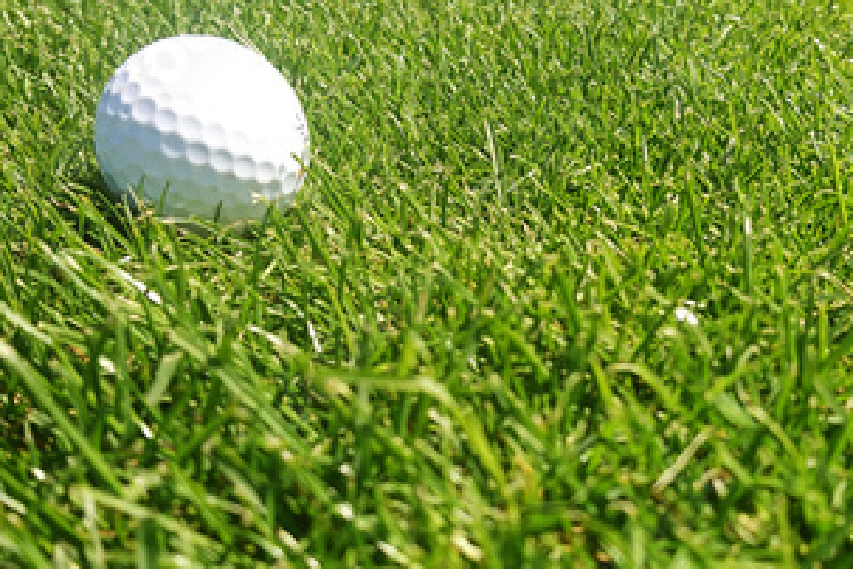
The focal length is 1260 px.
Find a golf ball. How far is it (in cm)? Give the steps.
Position in the image: (201, 130)
Edge pixels: (99, 105), (305, 156)
Apparent size = √((305 − 99)² + (156 − 105)²) = 212 px
True size ≈ 4.3 cm
Depth = focal length × true size / apparent size = 1260 × 4.3 / 212 = 25.6 cm
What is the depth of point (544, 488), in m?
0.17
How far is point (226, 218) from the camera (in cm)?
25.7
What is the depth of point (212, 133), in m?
0.25
